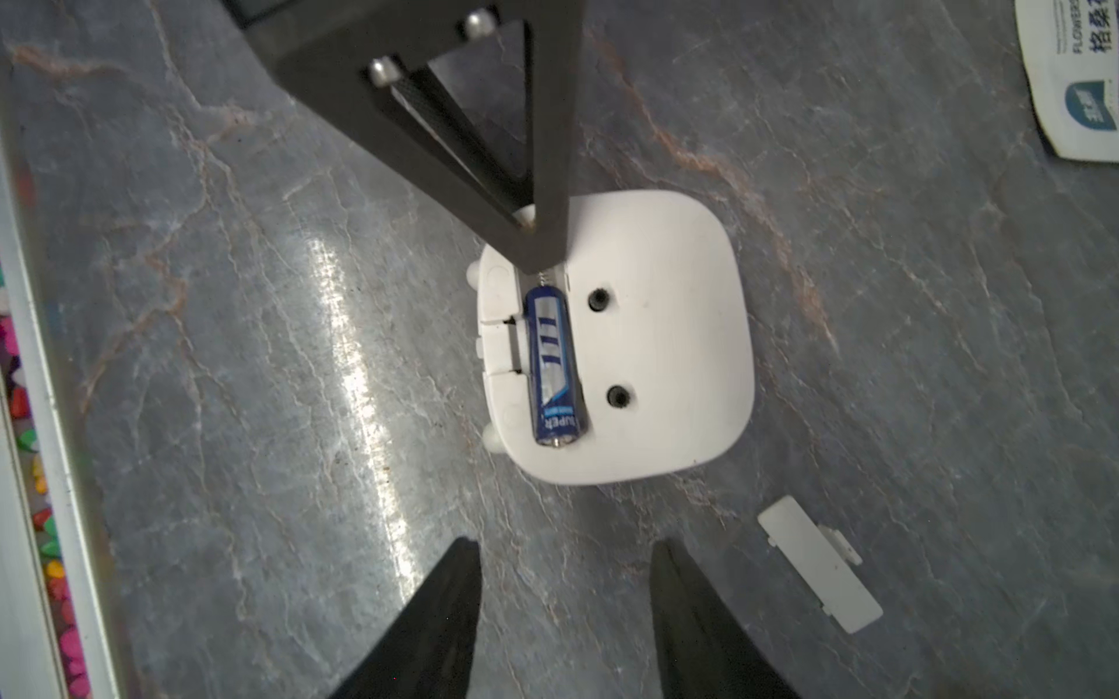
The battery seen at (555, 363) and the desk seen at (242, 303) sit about 13.5cm from each other.
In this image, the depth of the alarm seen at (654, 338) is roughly 12.6cm.
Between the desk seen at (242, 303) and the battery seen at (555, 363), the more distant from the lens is the desk.
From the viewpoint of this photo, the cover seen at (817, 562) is 16.3cm away.
